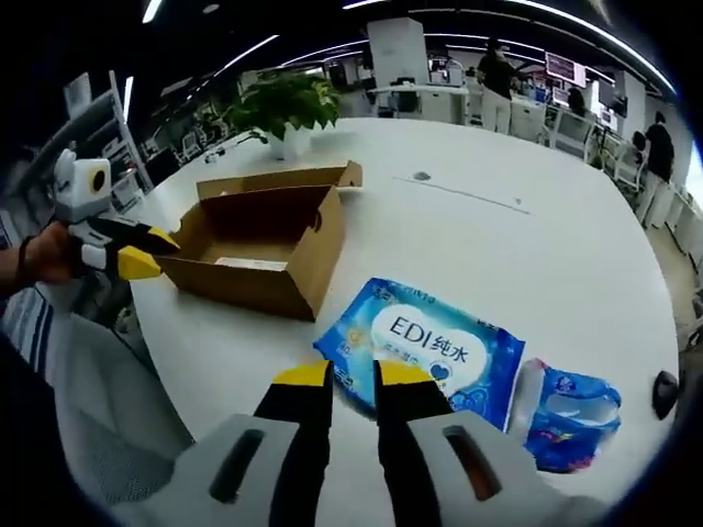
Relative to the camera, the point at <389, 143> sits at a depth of 66.2 cm.
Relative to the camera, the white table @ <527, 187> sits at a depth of 40.0 cm.
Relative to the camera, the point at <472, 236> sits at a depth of 31.9 cm.
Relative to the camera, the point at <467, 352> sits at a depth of 17.5 cm.
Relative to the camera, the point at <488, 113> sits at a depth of 183.5 cm.
